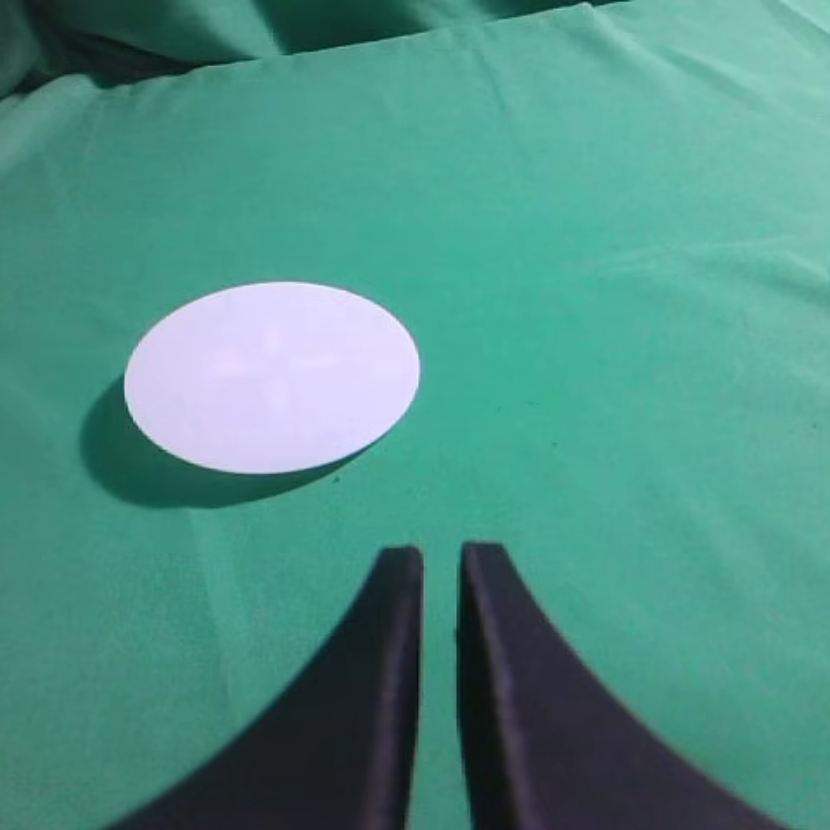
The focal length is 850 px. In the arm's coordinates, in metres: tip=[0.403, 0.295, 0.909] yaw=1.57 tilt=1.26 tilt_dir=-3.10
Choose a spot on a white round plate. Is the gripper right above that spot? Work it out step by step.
White round plate: pixel (265, 379)
Spot straight below the gripper: below the picture
Gap right in the picture ~ -0.083 m
Gap up in the picture ~ 0.197 m
Picture right, in the arm's axes = (cos(yaw), sin(yaw)) = (cos(1.57), sin(1.57)) = (0.001, 1.000)
Picture up, in the arm's axes = (-sin(yaw), cos(yaw)) = (-1.000, 0.001)
Move = gap right * picture right + gap up * picture up = -0.083 * (0.001, 1.000) + 0.197 * (-1.000, 0.001) = (-0.197, -0.083) m
New position = tip + move = (0.403, 0.295) + (-0.197, -0.083) = (0.206, 0.212) m
Distance to move = sqrt((-0.197)**2 + (-0.083)**2) = 0.214 m
Lined up (within 0.02 m)? 0.214 >= 0.02, so no
